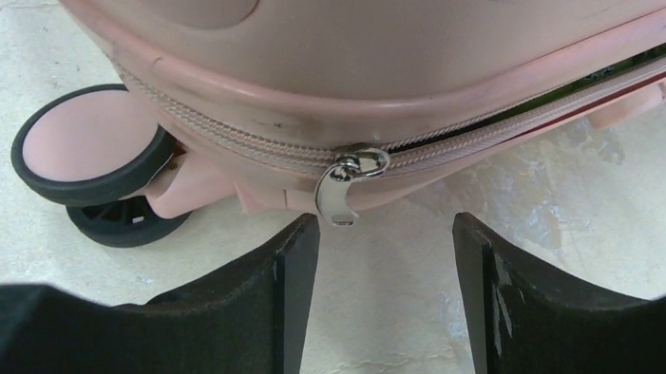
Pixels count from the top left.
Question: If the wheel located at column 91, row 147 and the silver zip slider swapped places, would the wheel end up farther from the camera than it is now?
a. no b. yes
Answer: a.

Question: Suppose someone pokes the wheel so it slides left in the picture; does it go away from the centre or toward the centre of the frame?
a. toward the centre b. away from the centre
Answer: b.

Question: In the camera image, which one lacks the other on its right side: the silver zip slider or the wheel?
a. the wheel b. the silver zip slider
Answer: b.

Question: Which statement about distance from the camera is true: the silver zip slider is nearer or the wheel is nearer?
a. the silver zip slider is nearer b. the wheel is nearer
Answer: a.

